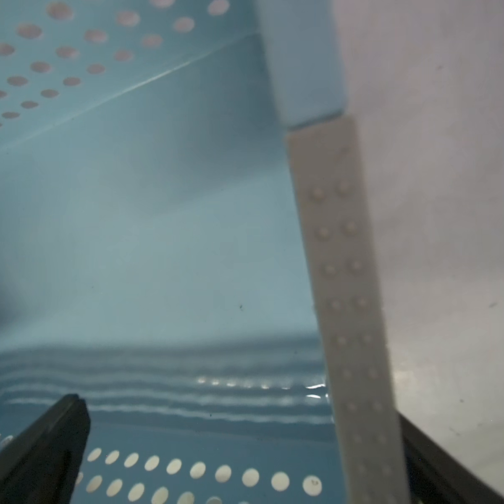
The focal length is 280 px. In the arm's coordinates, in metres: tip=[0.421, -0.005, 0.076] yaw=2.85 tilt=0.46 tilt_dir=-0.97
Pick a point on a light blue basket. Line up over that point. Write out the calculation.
Light blue basket: at (53, 145)
Spot straight below the gripper: (258, 328)
Error right in the picture: about -0.122 m
Error up in the picture: about 0.091 m
Picture right, in the arm's axes = (cos(yaw), sin(yaw)) = (cos(2.85), sin(2.85)) = (-0.958, 0.287)
Picture up, in the arm's axes = (-sin(yaw), cos(yaw)) = (-0.287, -0.958)
Move = error right * picture right + error up * picture up = -0.122 * (-0.958, 0.287) + 0.091 * (-0.287, -0.958) = (0.091, -0.122) m
Target = tip + move = (0.421, -0.005) + (0.091, -0.122) = (0.512, -0.127) m
Distance to move = sqrt(0.091^2 + (-0.122)^2) = 0.152 m
Already lined up (within 0.02 m)? 0.152 >= 0.02, so no
